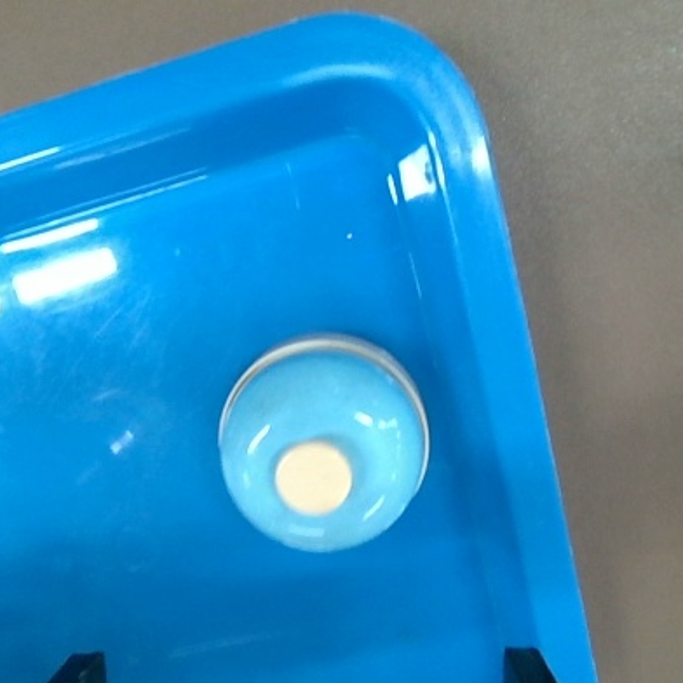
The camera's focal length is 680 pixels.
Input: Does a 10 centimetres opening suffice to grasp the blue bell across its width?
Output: yes
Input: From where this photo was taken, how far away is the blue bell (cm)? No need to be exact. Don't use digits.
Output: seventeen centimetres
